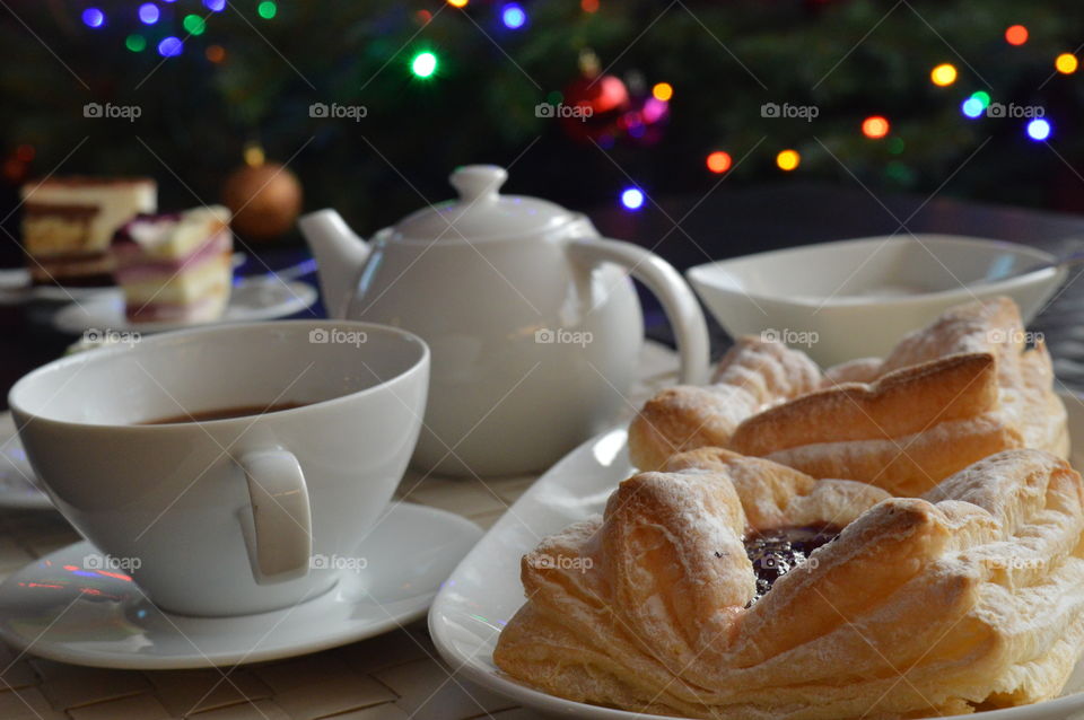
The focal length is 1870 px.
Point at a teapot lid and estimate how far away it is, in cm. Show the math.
Position in the image: (481, 210)
Edge pixels: (395, 226), (567, 210)
Size in the image = √((567 - 395)² + (226 - 210)²) = 173 px
Physical size ≈ 6.3 cm
Depth = focal length · physical size / size in the image = 1870 · 6.3 / 173 = 68.1 cm
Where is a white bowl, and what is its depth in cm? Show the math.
Position in the image: (866, 289)
Edge pixels: (707, 303), (1063, 269)
Size in the image = √((1063 - 707)² + (303 - 269)²) = 358 px
Physical size ≈ 15.0 cm
Depth = focal length · physical size / size in the image = 1870 · 15.0 / 358 = 78.4 cm
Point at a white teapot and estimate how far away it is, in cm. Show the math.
Position in the image: (506, 321)
Edge pixels: (303, 233), (706, 382)
Size in the image = √((706 - 303)² + (382 - 233)²) = 430 px
Physical size ≈ 15.5 cm
Depth = focal length · physical size / size in the image = 1870 · 15.5 / 430 = 67.4 cm
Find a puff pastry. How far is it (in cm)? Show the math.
Position in the image: (897, 406)
Edge pixels: (632, 454), (1052, 383)
Size in the image = √((1052 - 632)² + (454 - 383)²) = 426 px
Physical size ≈ 13.3 cm
Depth = focal length · physical size / size in the image = 1870 · 13.3 / 426 = 58.4 cm
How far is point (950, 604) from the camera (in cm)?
46.6
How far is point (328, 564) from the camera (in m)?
0.557
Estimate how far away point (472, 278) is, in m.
0.673
